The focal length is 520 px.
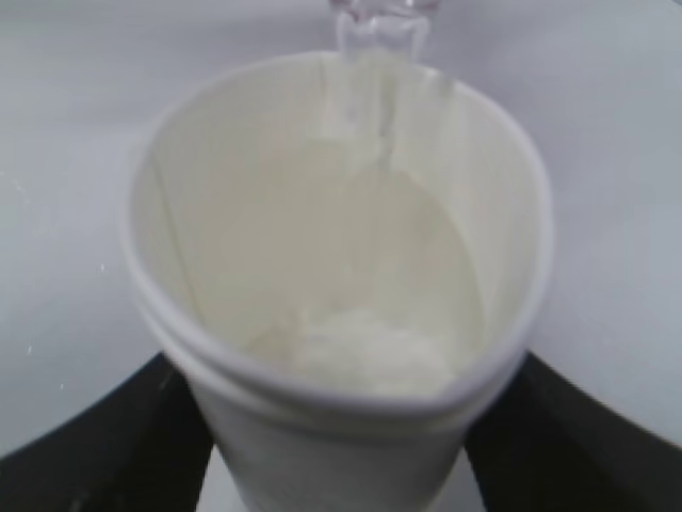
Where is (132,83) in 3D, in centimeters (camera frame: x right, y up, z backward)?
(-10.5, 7.6, -26.3)

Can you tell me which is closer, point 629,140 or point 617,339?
point 617,339

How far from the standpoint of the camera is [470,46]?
12.07 inches

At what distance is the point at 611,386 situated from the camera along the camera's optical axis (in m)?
0.173

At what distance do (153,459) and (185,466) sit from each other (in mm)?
18

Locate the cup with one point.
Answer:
(341, 287)

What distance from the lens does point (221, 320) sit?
0.415 ft

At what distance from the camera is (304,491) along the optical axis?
0.087 metres

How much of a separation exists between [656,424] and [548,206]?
0.088m

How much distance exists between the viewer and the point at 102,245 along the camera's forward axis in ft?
0.647

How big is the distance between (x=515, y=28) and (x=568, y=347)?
0.221 metres

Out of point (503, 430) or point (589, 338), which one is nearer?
point (503, 430)

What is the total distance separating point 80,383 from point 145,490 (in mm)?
104

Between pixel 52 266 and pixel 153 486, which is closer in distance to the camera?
pixel 153 486

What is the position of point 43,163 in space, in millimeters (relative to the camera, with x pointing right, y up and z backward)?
(-127, 31, -223)

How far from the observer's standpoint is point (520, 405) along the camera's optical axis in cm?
8.5

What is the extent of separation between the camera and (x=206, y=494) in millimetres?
143

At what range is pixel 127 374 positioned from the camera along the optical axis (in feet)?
0.541
